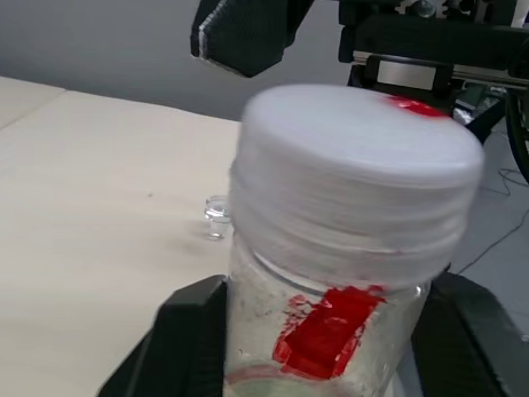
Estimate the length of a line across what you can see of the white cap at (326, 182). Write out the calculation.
Actual size ≈ 3.7 cm
Opposite edges: (235, 162), (466, 213)
Size in pixels = sqrt((466 - 235)^2 + (213 - 162)^2) = 237 px
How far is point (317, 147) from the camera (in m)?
0.063
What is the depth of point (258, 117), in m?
0.070
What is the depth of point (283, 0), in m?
0.113
